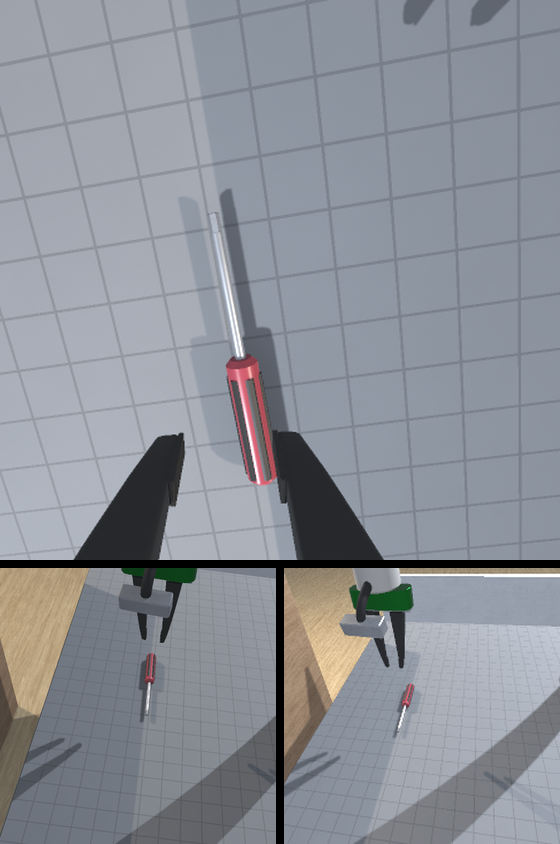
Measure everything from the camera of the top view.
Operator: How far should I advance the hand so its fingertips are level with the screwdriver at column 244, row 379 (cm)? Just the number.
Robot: 11.5
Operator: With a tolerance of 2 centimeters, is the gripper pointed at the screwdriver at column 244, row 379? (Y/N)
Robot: N
